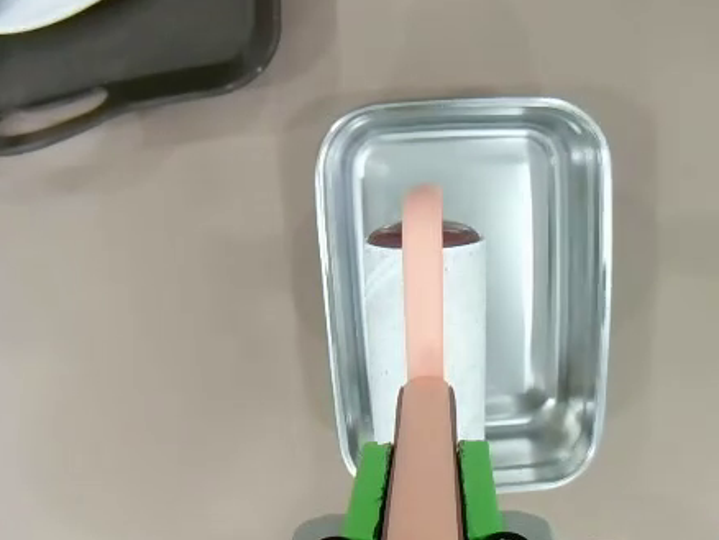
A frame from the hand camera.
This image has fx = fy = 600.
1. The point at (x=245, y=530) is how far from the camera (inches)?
13.9
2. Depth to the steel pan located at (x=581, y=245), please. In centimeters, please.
27.7
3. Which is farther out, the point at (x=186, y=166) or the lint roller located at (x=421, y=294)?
point at (x=186, y=166)
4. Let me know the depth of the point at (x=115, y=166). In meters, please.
0.317
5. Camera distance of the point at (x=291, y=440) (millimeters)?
337
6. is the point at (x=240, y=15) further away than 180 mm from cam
Yes.
